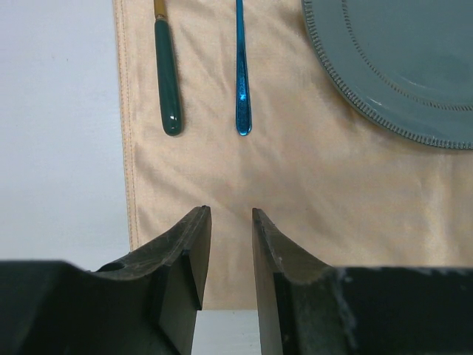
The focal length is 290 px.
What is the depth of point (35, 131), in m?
0.224
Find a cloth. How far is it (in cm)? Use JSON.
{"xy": [362, 195], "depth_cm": 21.1}
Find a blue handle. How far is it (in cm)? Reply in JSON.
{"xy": [244, 106], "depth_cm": 21.0}
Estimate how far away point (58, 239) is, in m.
0.229
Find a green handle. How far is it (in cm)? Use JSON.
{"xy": [170, 95], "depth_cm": 20.5}
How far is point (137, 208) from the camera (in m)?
0.223
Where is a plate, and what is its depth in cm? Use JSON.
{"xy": [397, 57], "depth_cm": 19.6}
